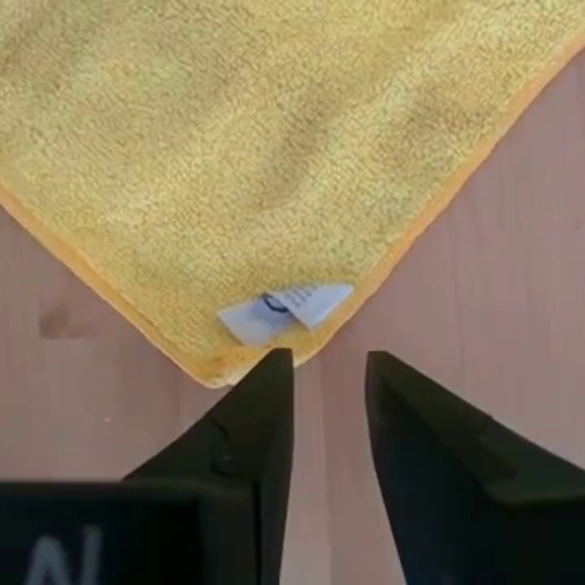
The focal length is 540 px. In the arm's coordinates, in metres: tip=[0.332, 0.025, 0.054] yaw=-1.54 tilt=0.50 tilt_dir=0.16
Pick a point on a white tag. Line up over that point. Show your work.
White tag: at (286, 309)
Going straight down, the gripper lands at: (332, 377)
Error right in the image ≈ -0.014 m
Error up in the image ≈ 0.021 m
Image right, in the arm's axes = (cos(yaw), sin(yaw)) = (cos(-1.54), sin(-1.54)) = (0.031, -1.000)
Image up, in the arm's axes = (-sin(yaw), cos(yaw)) = (1.000, 0.031)
Move = error right × image right + error up × image up = -0.014 × (0.031, -1.000) + 0.021 × (1.000, 0.031) = (0.021, 0.015) m
Target = tip + move = (0.332, 0.025) + (0.021, 0.015) = (0.353, 0.040) m
Distance to move = √(0.021² + 0.015²) = 0.026 m
Lined up before moving (within 0.02 m)? 0.026 ≥ 0.02, so no
